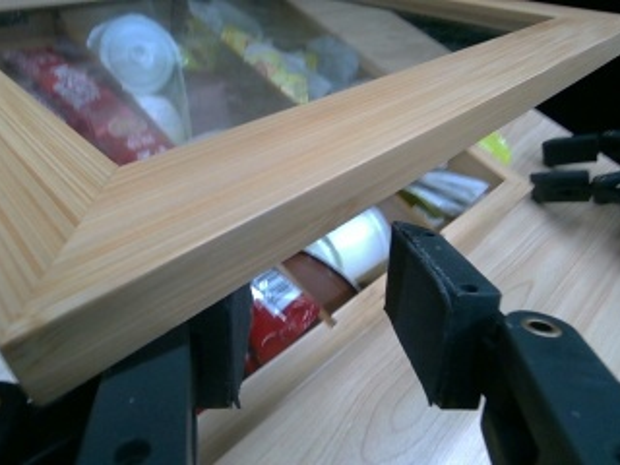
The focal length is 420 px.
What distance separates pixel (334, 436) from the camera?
~0.192 metres

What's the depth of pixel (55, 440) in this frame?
~0.055 metres

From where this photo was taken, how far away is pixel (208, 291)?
~0.067 metres

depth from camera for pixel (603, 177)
~0.310 metres

